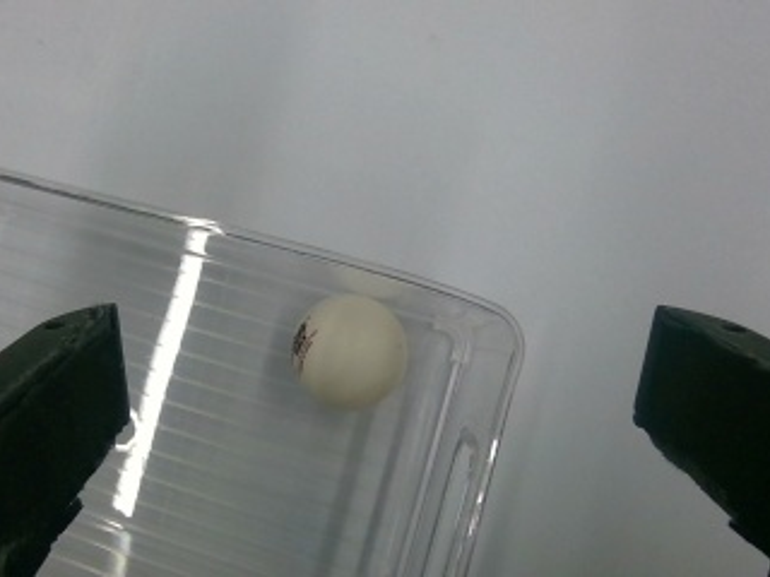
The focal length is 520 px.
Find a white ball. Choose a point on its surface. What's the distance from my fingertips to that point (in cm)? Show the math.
Where the fingertips would meet: at (379, 323), depth ≈ 11.4 cm
White ball: at (350, 354), depth ≈ 17.1 cm
Ahead = object depth - fingertip depth = 17.1 - 11.4 = 5.7 cm
Right of the fingertips ≈ -0.5 cm
Down from the fingertips ≈ 1.4 cm
Total distance = √(ahead² + right² + down²) = √(5.7² + (-0.5)² + 1.4²) = 5.9 cm
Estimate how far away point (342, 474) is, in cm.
21.1
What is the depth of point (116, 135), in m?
0.229
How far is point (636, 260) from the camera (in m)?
0.208
